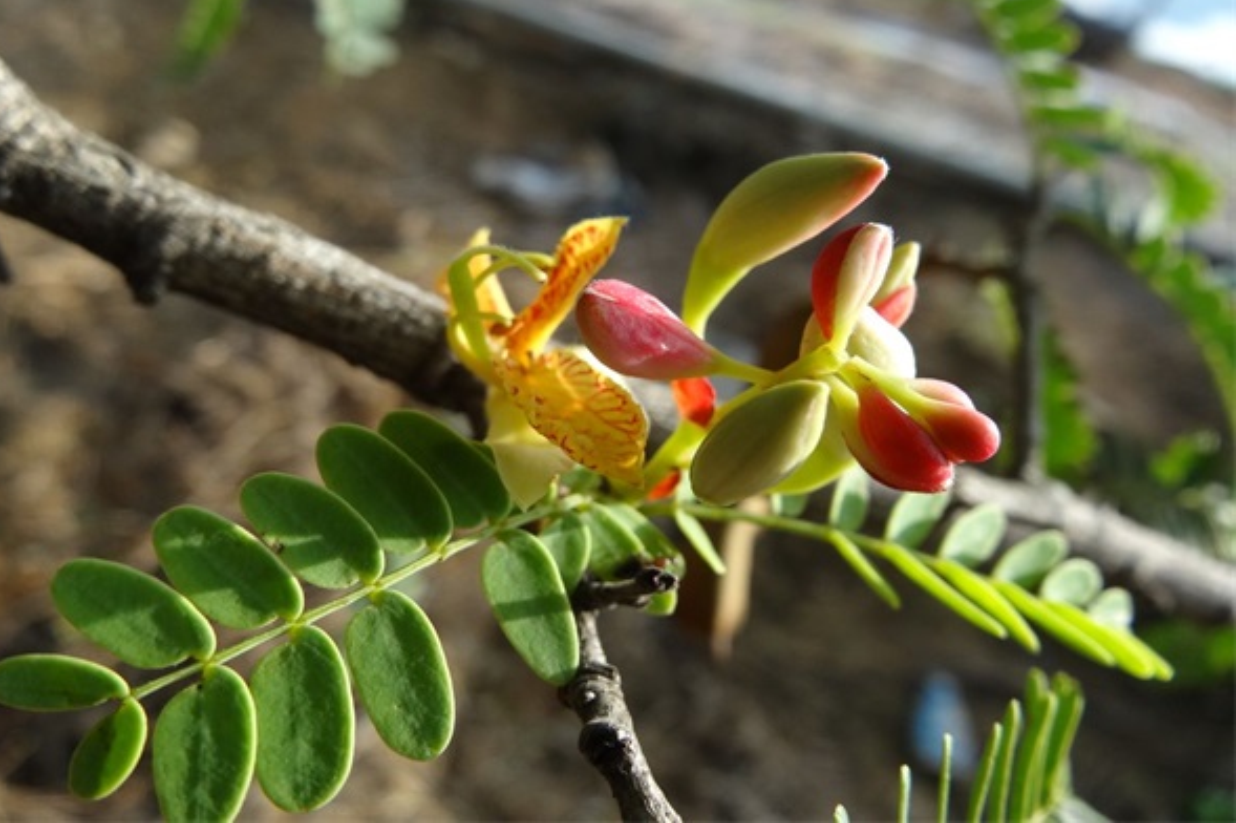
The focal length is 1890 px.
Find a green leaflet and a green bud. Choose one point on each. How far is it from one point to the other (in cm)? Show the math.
Green leaflet: at (303, 721), depth ≈ 13.0 cm
Green bud: at (773, 221), depth ≈ 14.2 cm
Offset in the image plane ≈ 4.9 cm
Depth offset = 14.2 − 13.0 = 1.2 cm
Total distance = √(offset in the image plane² + depth offset²) = √(4.9² + 1.2²) = 5.0 cm
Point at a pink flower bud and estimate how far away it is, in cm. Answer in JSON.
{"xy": [638, 334], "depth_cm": 13.6}
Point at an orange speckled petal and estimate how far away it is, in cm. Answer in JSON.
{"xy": [580, 412], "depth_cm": 14.0}
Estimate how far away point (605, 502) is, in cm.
15.2
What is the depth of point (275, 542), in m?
0.140
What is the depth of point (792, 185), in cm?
13.9
